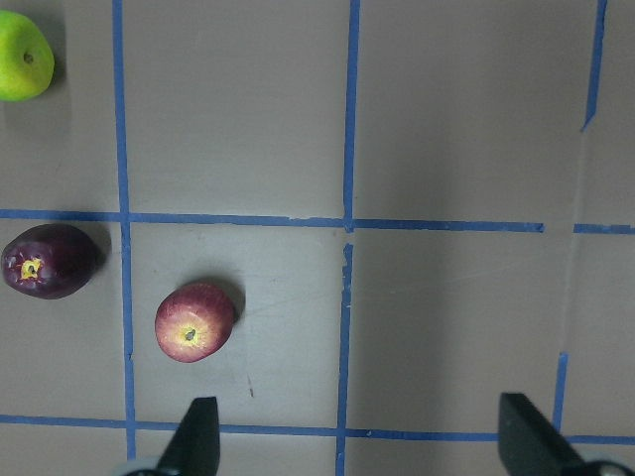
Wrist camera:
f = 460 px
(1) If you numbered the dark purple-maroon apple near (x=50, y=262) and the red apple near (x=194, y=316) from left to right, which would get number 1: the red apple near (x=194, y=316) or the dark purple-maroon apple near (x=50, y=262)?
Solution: the dark purple-maroon apple
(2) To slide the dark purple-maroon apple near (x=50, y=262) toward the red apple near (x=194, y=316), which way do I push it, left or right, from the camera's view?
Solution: right
